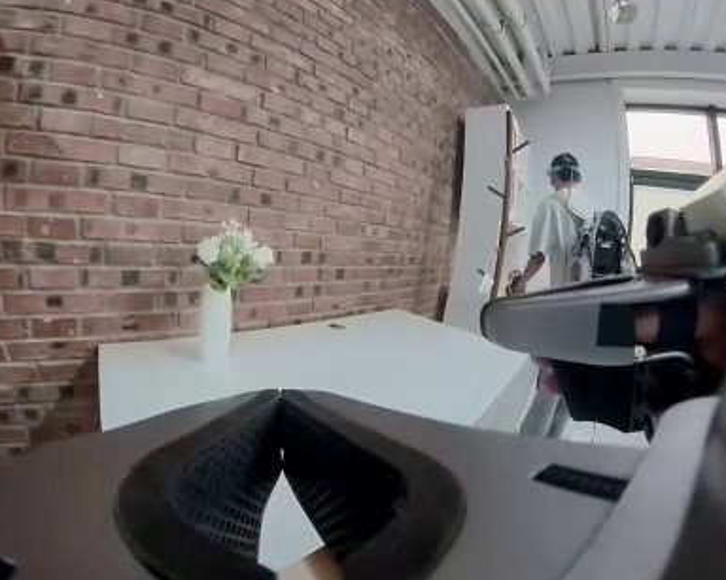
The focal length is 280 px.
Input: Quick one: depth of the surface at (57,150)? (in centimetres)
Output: 32.9 centimetres, roughly.
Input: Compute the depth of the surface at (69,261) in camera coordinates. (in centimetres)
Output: 41.0 centimetres or so.
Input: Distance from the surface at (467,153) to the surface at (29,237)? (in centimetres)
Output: About 202.1 centimetres, straight-line.
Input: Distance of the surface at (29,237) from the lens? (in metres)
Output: I'd estimate 0.329 metres.
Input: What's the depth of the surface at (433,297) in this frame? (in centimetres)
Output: It's roughly 181.5 centimetres from the lens.
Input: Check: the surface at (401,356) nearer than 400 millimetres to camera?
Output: no
